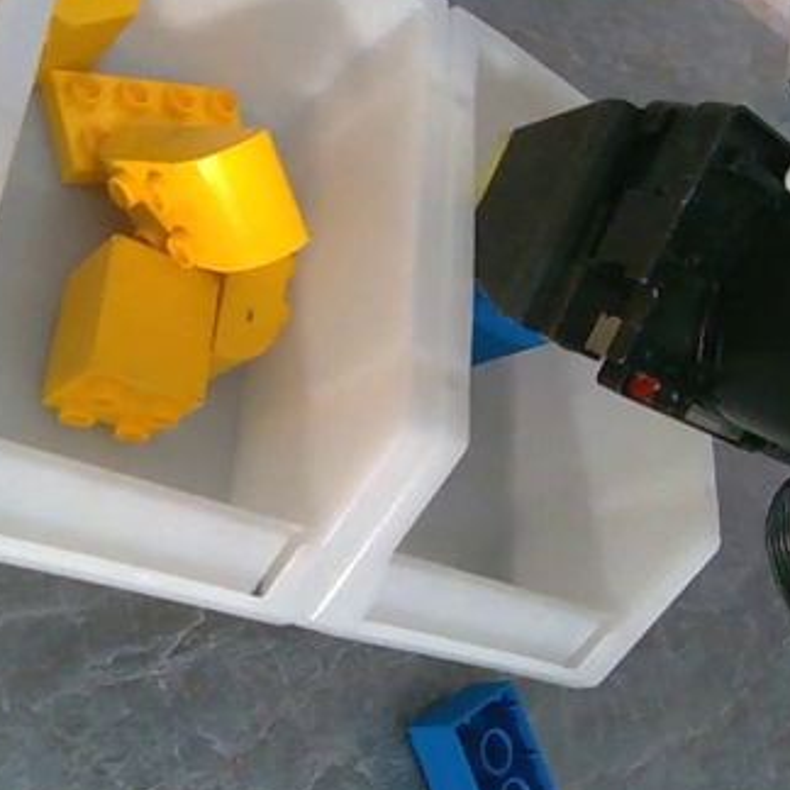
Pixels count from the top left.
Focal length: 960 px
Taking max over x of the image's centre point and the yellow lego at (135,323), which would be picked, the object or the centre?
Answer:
the centre
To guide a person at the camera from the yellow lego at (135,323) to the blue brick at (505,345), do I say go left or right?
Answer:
right
